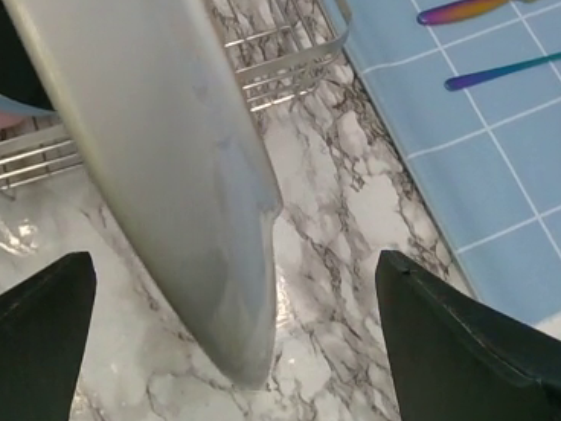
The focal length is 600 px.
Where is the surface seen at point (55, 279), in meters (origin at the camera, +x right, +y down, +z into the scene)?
(-0.047, 0.014, 0.123)

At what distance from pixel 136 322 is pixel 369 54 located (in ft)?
0.96

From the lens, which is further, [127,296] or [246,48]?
[246,48]

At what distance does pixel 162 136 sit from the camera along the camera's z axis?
0.323ft

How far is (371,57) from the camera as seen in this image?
0.51m

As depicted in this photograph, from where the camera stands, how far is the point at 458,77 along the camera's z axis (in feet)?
1.68

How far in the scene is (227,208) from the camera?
115mm

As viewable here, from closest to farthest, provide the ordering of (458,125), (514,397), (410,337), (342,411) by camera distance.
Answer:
(514,397) → (410,337) → (342,411) → (458,125)

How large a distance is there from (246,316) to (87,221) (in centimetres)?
36.8

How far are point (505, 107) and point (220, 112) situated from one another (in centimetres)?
44.6

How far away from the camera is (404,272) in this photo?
0.13m

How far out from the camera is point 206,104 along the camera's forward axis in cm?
11.2

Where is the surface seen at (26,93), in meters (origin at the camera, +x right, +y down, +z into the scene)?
(-0.160, -0.073, 0.367)

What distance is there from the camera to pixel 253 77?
38.9 cm

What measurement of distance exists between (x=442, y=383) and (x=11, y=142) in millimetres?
331

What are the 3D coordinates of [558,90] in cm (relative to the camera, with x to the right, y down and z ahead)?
(23.8, -10.3, 51.5)

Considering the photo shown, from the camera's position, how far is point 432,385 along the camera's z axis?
10.6 cm

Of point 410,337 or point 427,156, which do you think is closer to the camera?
point 410,337

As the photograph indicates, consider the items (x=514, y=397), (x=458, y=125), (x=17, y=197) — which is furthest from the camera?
(x=458, y=125)

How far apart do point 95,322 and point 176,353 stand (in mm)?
64

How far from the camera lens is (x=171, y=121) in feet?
0.33

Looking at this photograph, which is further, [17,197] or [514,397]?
[17,197]

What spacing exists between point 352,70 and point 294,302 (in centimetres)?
20.3
